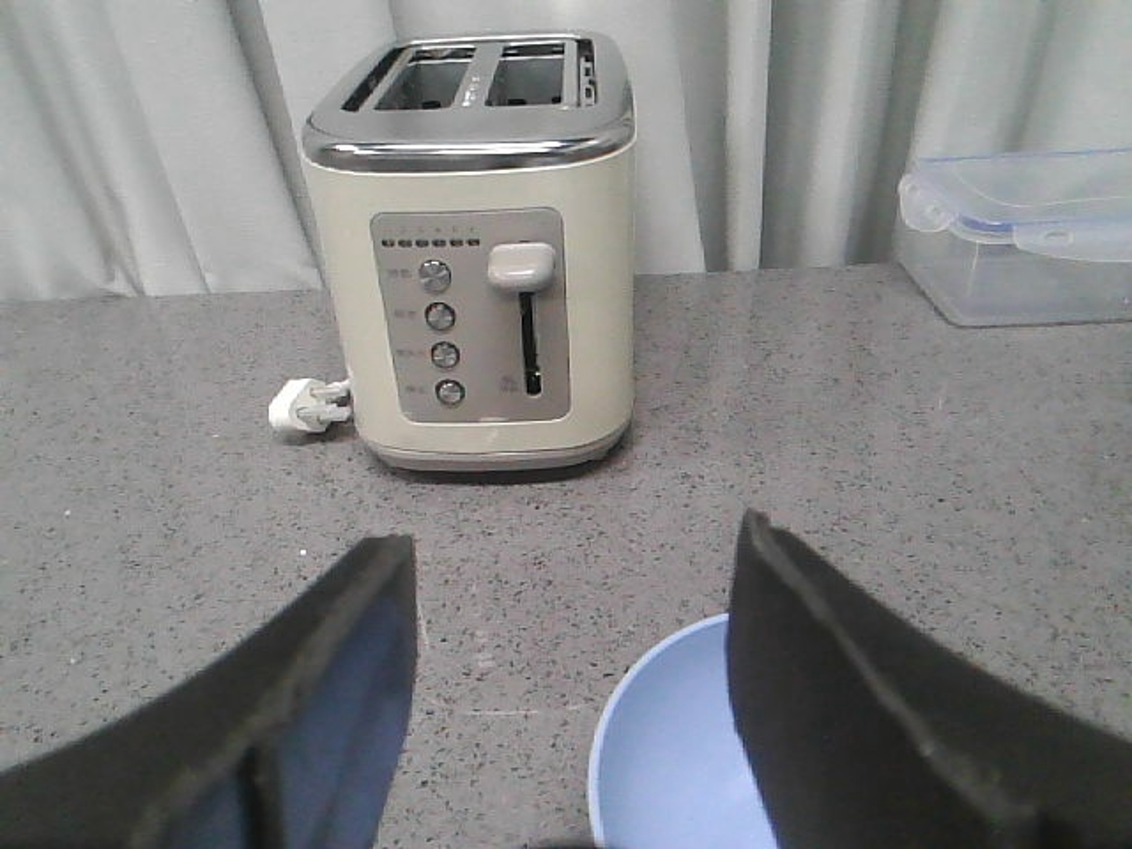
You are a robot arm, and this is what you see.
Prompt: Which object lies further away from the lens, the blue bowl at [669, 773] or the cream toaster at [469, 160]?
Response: The cream toaster.

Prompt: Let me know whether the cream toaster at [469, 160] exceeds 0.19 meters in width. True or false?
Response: False.

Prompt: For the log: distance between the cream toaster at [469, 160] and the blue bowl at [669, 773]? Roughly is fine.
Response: 24 centimeters.

